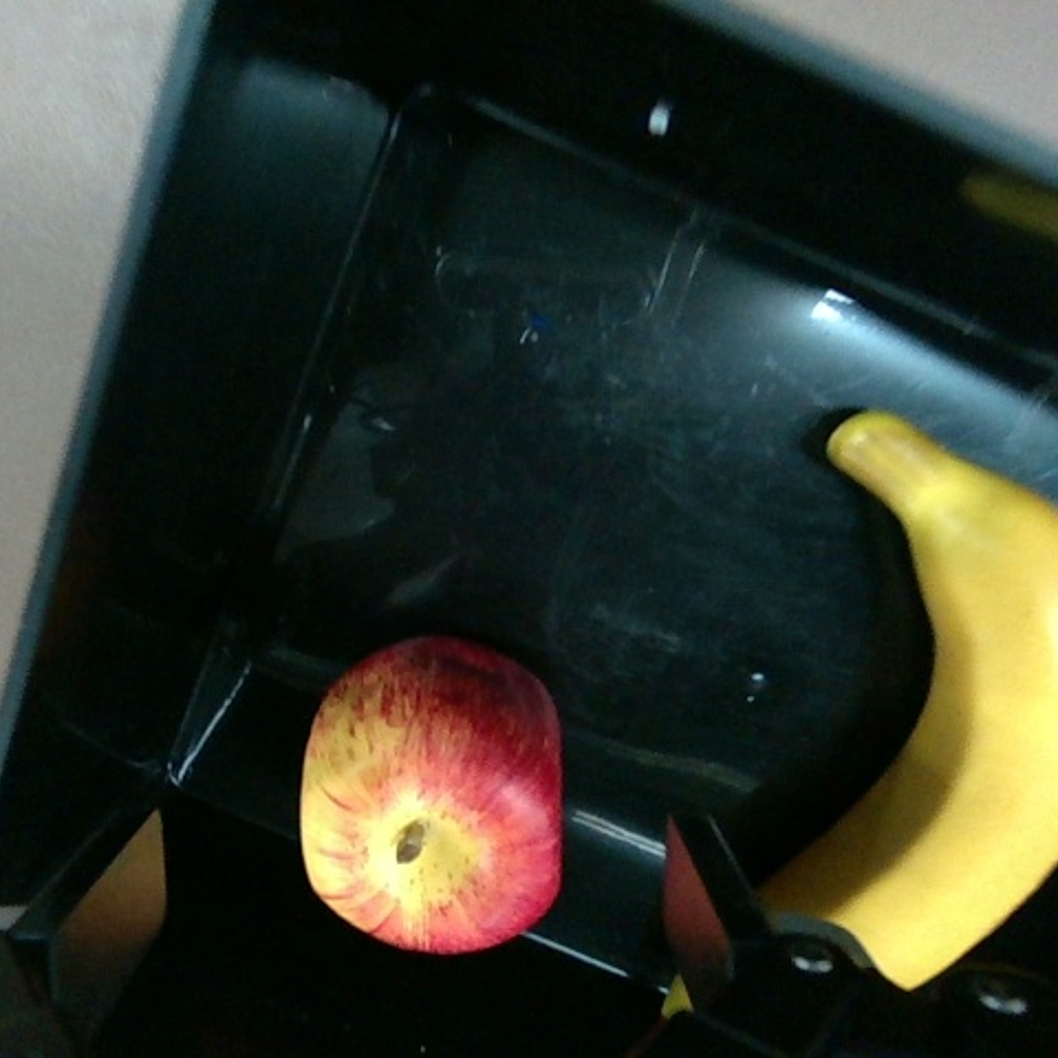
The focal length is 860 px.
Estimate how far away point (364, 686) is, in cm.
20.7
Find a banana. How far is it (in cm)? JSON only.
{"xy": [997, 781], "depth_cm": 20.2}
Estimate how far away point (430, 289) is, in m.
0.221
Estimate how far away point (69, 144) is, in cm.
22.1
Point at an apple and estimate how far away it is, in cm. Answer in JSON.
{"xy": [433, 759], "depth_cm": 18.8}
